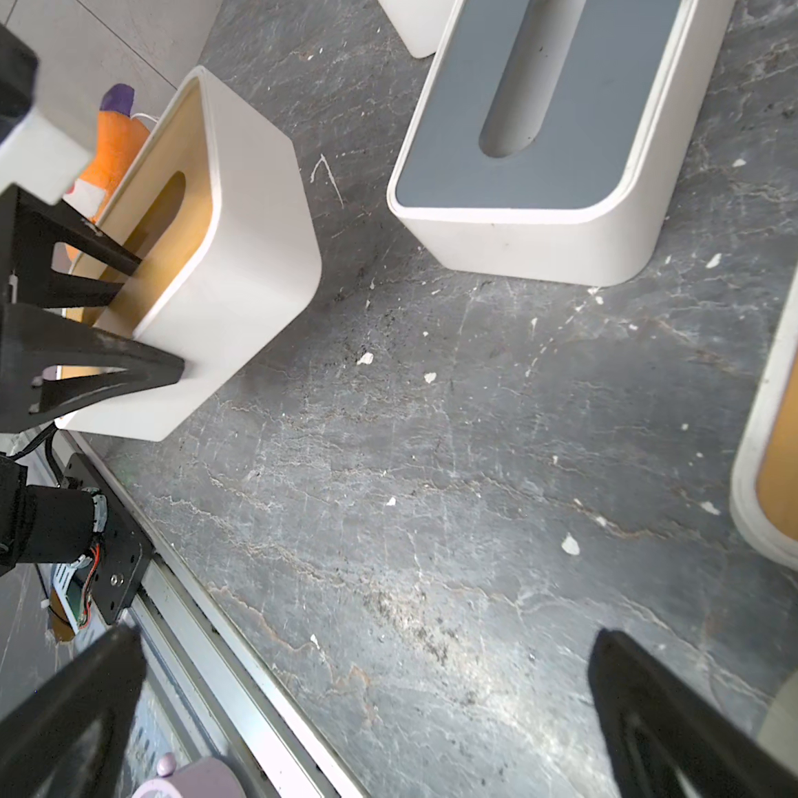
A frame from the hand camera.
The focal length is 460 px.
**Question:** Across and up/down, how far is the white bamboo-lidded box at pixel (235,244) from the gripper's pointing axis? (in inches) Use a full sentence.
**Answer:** Aligning the claw with the white bamboo-lidded box at pixel (235,244) in the end effector's frame takes 2.3 in to the left and 2.0 in up.

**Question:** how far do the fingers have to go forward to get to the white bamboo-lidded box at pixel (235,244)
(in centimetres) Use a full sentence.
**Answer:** Only counting the approach direction, the white bamboo-lidded box at pixel (235,244) is forward of the fingertip plane by 13.1 cm.

